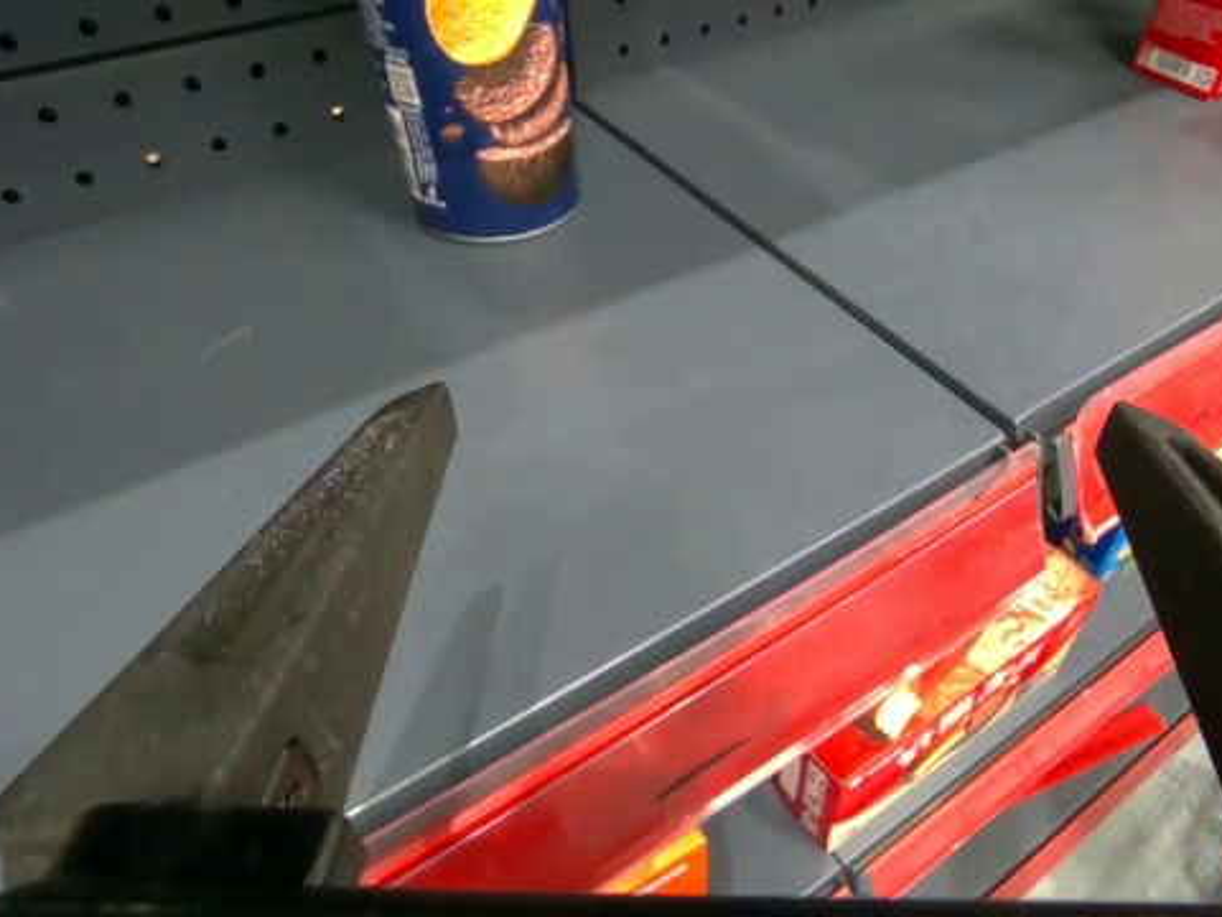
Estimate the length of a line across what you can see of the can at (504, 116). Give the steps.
Physical size ≈ 6.3 cm
Edge pixels: (391, 123), (572, 113)
Apparent size = √((572 − 391)² + (123 − 113)²) = 181 px
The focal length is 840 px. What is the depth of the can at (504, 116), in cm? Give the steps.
Depth = focal length × physical size ÷ apparent size = 840 × 6.3 ÷ 181 = 29.2 cm
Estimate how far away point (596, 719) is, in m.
0.183
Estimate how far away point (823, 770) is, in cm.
49.0
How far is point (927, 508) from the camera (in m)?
0.226
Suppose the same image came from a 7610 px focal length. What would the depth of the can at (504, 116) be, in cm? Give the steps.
Depth = focal length × physical size ÷ apparent size = 7610 × 6.3 ÷ 181 = 264.9 cm
